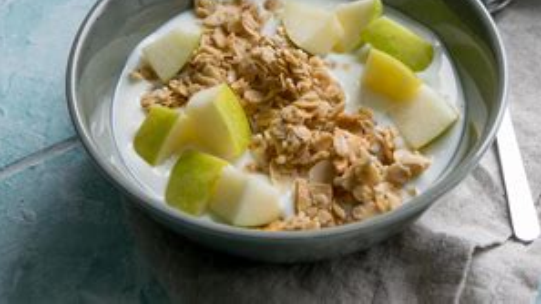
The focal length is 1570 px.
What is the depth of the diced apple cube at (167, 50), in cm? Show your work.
Endpoints: (151, 70), (195, 26)
True size ≈ 2.3 cm
Apparent size = √((195 - 151)² + (70 - 26)²) = 62 px
Depth = focal length · true size / apparent size = 1570 · 2.3 / 62 = 58.2 cm
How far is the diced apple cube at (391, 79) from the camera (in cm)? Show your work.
Endpoints: (364, 62), (418, 91)
True size ≈ 2.1 cm
Apparent size = √((418 - 364)² + (91 - 62)²) = 61 px
Depth = focal length · true size / apparent size = 1570 · 2.1 / 61 = 54.0 cm
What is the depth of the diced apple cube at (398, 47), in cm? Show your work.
Endpoints: (367, 26), (432, 62)
True size ≈ 2.7 cm
Apparent size = √((432 - 367)² + (62 - 26)²) = 74 px
Depth = focal length · true size / apparent size = 1570 · 2.7 / 74 = 57.3 cm
